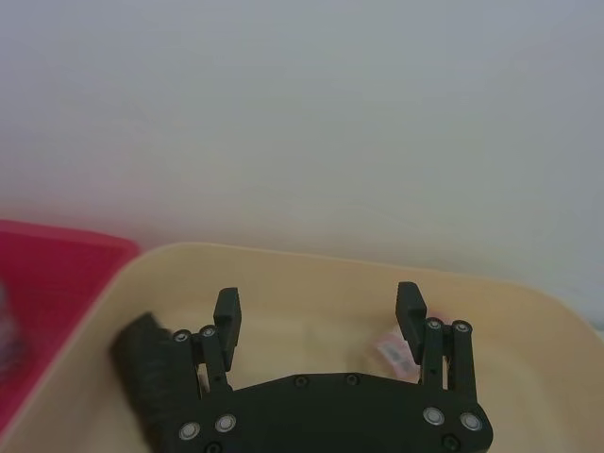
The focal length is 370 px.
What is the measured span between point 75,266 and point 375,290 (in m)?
0.25

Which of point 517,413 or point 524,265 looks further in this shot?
point 524,265

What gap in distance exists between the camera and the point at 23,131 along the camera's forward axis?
0.30 metres

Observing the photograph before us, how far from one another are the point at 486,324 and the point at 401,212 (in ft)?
0.40

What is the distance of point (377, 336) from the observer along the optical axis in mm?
329

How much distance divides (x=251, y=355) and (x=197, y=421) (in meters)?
0.21

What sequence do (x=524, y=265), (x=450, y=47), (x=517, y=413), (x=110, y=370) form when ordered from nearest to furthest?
(x=450, y=47) < (x=110, y=370) < (x=517, y=413) < (x=524, y=265)

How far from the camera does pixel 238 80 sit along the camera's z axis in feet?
0.84

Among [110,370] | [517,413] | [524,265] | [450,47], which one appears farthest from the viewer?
[524,265]

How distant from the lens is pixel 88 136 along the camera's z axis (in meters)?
0.29

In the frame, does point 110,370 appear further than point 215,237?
No

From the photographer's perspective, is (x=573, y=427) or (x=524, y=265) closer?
(x=573, y=427)

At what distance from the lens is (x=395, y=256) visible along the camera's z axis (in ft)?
1.08

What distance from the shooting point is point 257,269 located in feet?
1.00

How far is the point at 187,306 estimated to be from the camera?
32.2 cm

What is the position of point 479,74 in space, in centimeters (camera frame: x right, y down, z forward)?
(10.8, -9.4, 22.6)

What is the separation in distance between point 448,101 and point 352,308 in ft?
0.59

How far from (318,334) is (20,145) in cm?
29.6

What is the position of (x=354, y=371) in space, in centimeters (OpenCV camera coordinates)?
(4.2, 11.9, 30.4)

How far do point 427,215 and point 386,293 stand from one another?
0.240 feet

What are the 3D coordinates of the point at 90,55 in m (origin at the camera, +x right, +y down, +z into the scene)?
(-0.150, -0.120, 0.257)

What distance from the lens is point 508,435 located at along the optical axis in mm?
271

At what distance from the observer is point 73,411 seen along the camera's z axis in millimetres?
224
